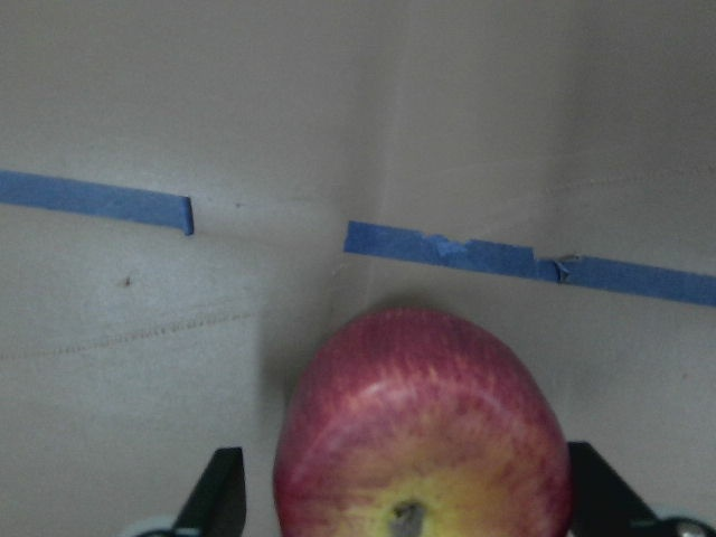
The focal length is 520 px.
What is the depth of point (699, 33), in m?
0.15
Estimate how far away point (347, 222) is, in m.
0.16
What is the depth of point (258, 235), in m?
0.16
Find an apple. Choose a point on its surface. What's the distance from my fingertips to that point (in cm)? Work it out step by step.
Where the fingertips would meet: pixel (399, 456), depth ≈ 16.0 cm
Apple: pixel (421, 433), depth ≈ 10.8 cm
Forward = object depth − fingertip depth = 10.8 − 16.0 = -5.2 cm
Right of the fingertips ≈ 0.1 cm
Down from the fingertips ≈ -2.4 cm
Total distance = √(forward² + right² + down²) = √((-5.2)² + 0.1² + (-2.4)²) = 5.7 cm
